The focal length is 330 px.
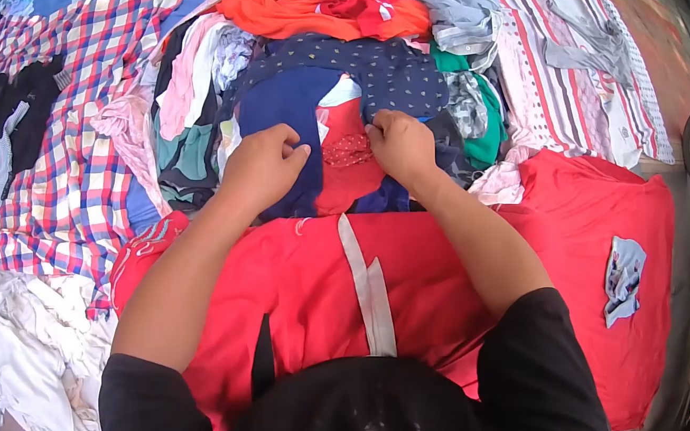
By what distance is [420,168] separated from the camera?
16.76 inches

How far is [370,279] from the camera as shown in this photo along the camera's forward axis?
1.871 ft

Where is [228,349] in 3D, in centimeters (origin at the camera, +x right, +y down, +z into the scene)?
(-15.1, 17.3, 37.5)

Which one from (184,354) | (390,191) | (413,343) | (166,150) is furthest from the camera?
(166,150)

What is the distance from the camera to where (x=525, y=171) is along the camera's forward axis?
79.8cm

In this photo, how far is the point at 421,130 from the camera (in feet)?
1.440

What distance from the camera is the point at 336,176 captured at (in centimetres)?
62.0

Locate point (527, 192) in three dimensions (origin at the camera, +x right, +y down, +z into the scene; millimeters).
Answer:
(523, -75, 822)

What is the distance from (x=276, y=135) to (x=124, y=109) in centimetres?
71.5

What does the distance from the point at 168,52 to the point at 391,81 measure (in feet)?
2.062

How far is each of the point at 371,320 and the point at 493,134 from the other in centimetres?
54.4

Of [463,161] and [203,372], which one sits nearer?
[203,372]

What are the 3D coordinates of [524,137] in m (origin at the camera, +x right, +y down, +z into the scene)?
(0.517, -0.230, 0.813)

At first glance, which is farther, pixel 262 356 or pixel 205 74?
pixel 205 74

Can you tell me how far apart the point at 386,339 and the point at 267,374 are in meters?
0.181

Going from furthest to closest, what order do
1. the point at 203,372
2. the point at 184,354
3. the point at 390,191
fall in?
the point at 390,191 → the point at 203,372 → the point at 184,354

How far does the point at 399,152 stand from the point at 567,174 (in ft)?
2.790

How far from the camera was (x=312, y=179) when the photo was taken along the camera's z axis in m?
0.628

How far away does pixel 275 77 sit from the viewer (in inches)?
24.31

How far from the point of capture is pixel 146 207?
0.789 meters

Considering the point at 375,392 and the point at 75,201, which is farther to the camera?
the point at 75,201

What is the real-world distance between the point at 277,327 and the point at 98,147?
2.736ft

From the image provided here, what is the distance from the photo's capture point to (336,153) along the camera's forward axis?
0.616m
